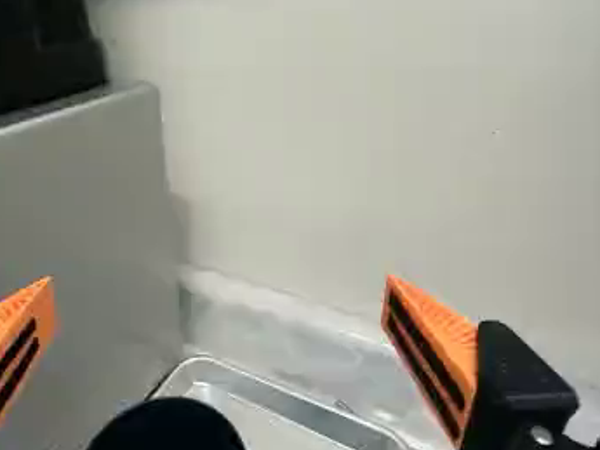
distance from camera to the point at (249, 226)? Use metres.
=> 0.432
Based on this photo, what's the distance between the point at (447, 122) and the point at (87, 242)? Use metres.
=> 0.278
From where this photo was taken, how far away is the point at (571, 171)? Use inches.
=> 12.7
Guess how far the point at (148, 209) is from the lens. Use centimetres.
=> 33.5
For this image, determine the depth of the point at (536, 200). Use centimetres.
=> 33.8
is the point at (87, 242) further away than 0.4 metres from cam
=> no
